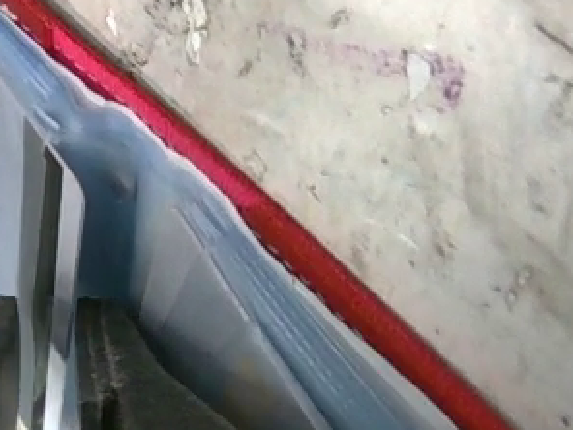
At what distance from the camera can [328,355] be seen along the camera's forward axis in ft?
0.344

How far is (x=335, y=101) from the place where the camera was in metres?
0.096

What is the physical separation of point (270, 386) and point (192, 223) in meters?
0.024

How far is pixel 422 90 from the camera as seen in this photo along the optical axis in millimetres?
88

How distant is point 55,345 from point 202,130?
0.202 feet

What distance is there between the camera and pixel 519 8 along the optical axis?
78 mm

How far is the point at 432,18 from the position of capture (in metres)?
0.084

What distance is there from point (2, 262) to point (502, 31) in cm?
11.2

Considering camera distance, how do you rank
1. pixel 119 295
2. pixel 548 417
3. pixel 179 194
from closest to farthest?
pixel 548 417, pixel 179 194, pixel 119 295

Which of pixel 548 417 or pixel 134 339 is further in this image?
pixel 134 339

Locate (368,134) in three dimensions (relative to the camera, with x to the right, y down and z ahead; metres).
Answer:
(0.008, -0.009, 0.095)

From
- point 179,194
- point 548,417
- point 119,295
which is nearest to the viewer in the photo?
point 548,417

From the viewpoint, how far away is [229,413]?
118 millimetres

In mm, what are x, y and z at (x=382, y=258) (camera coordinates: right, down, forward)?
(10, 5, 100)

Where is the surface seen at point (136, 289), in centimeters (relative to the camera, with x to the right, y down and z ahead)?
(-2.4, 1.2, 13.1)

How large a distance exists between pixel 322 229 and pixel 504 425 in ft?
0.096

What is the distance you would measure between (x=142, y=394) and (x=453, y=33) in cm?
5.1

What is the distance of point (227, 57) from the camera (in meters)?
0.106

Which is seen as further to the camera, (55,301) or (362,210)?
(55,301)

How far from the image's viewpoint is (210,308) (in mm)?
117

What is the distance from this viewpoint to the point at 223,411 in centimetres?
11.9

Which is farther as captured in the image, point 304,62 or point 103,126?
point 103,126
